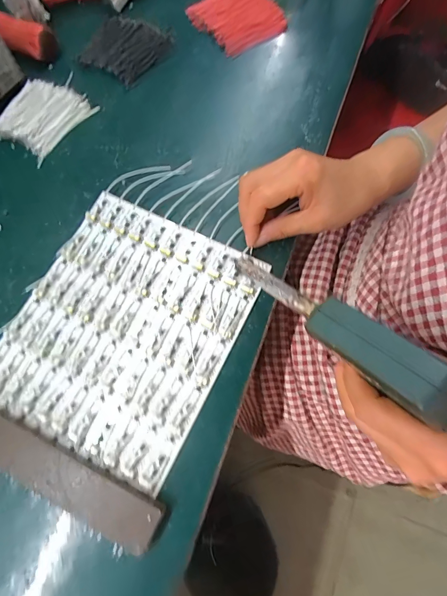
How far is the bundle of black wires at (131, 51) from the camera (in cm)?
42.5
